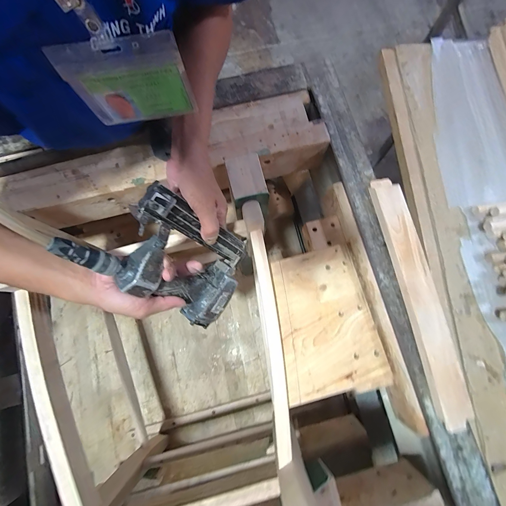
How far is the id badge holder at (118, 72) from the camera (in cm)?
23.8
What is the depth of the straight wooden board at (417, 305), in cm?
41.4
